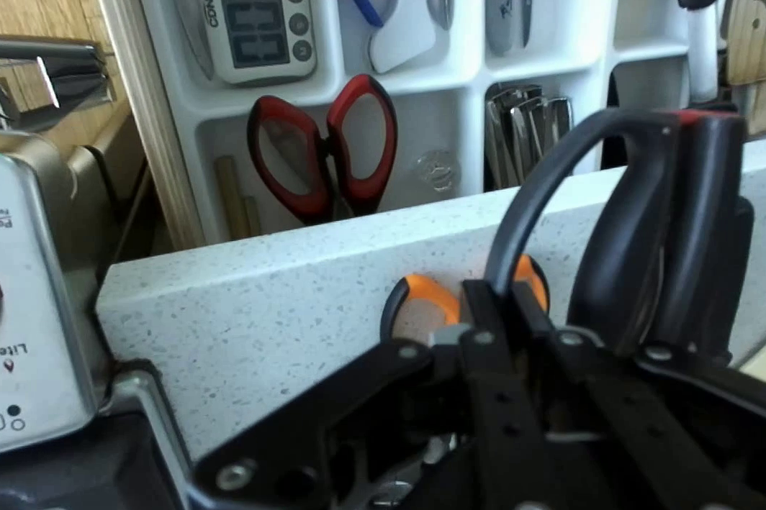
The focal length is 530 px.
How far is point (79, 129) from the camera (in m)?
0.313
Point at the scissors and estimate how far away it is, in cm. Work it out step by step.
Pixel: (315, 206)
Edge pixels: (255, 168), (397, 136)
Apparent size = sqrt((397 - 255)**2 + (168 - 136)**2) = 146 px
Actual size ~ 9.1 cm
Depth = focal length * actual size / apparent size = 530 * 9.1 / 146 = 33.0 cm
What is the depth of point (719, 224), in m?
0.154
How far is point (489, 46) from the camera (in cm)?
36.2
